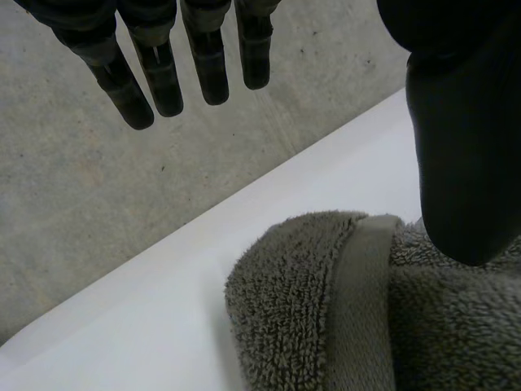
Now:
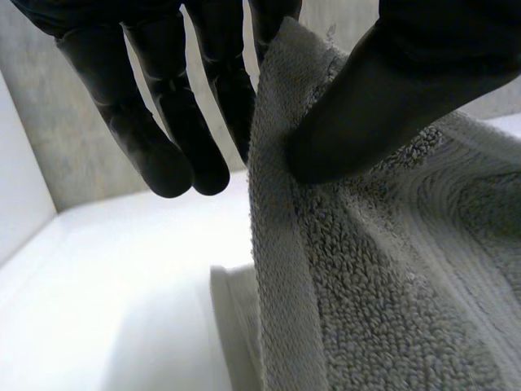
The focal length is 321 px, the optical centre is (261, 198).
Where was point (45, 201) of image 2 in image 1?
out of view
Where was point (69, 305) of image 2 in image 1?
out of view
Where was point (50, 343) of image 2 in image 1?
out of view
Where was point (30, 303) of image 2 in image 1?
out of view
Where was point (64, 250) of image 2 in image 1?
out of view
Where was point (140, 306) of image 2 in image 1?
out of view
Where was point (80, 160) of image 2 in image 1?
[4, 272]
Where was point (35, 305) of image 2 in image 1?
out of view
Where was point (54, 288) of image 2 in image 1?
out of view
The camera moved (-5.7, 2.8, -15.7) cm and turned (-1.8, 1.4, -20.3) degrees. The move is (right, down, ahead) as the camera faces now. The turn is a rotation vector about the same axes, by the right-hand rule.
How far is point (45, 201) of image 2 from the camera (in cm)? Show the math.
In image 1: out of view, so can't triangulate
Estimated depth ≈ 60.0 cm
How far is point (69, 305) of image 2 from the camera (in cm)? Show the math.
In image 1: out of view, so can't triangulate
Estimated depth ≈ 32.1 cm
